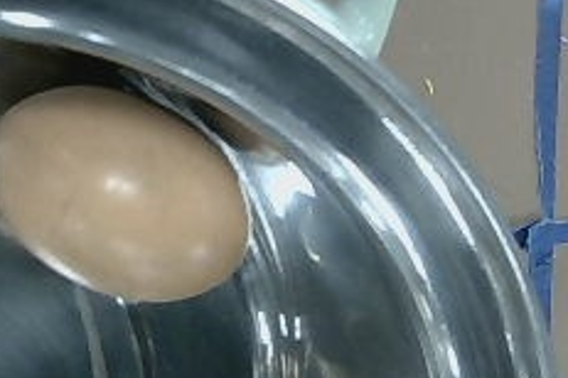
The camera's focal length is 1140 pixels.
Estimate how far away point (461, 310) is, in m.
0.23
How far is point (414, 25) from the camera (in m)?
0.36
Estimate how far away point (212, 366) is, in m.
0.29
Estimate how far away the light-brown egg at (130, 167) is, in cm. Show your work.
True size ≈ 4.5 cm
Endpoints: (76, 277), (160, 108)
Size in the image = √((160 − 76)² + (277 − 108)²) = 189 px
Depth = focal length × true size / size in the image = 1140 × 4.5 / 189 = 27.1 cm
